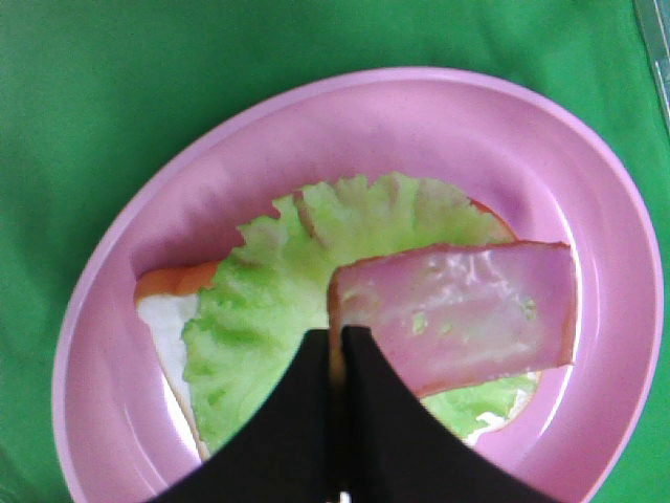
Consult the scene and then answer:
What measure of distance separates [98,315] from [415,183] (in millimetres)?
101

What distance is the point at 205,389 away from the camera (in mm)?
158

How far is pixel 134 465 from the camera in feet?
0.57

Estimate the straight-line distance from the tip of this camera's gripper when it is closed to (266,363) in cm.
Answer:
4.7

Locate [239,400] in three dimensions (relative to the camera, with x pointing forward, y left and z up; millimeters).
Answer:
(163, 29, -54)

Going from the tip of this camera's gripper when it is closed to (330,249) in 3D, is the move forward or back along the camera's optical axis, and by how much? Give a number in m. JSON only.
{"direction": "forward", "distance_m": 0.034}

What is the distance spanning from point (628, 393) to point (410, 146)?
13.4 cm

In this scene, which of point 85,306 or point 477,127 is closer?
point 85,306

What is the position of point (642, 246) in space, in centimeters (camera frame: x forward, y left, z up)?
(18.7, -11.1, -0.7)

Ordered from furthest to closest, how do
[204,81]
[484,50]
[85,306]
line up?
[484,50], [204,81], [85,306]

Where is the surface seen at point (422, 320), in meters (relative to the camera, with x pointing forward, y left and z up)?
(0.152, -0.026, -0.027)

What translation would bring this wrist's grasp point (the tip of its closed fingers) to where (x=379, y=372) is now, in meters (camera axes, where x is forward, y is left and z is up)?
(-0.026, -0.009, 0.005)

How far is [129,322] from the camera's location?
0.16m

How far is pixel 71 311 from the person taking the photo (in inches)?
5.55

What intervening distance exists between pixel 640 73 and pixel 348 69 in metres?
0.12

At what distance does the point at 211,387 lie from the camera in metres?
0.16

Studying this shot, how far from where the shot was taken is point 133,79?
0.524 feet

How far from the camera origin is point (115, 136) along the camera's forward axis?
162mm

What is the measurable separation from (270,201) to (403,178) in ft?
0.14

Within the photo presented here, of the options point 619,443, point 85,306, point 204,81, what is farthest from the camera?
point 619,443

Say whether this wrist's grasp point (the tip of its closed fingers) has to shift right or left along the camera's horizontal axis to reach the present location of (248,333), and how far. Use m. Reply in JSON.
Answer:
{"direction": "left", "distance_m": 0.025}

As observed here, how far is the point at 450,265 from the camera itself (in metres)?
0.15

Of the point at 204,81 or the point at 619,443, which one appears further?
the point at 619,443

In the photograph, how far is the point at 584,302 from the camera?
0.21m

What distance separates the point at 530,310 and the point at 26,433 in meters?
0.17

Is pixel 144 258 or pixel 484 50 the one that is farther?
pixel 484 50

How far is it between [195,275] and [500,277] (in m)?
0.10
